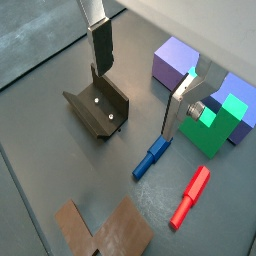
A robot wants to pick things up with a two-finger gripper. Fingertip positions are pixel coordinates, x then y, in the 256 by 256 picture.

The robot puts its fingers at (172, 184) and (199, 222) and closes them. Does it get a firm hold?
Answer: Yes

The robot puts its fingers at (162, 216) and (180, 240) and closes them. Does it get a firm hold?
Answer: No

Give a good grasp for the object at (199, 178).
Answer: [[178, 186], [200, 210]]

